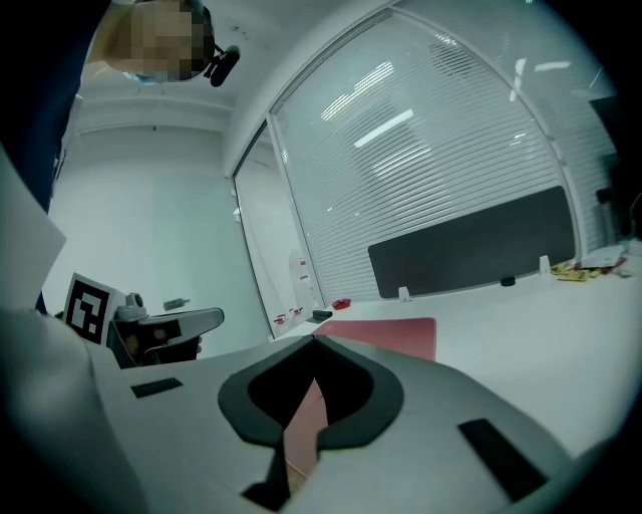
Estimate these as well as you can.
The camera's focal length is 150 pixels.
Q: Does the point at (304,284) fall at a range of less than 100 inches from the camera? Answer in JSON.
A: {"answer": true}
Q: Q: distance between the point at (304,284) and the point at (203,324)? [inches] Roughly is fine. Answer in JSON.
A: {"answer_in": 77}
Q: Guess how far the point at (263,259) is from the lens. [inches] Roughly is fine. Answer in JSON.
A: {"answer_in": 76}
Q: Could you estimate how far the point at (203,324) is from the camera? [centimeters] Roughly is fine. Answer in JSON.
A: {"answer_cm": 15}
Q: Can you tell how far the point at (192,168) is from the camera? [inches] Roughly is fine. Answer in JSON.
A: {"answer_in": 50}
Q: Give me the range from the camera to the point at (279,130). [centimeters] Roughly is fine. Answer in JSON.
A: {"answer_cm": 97}
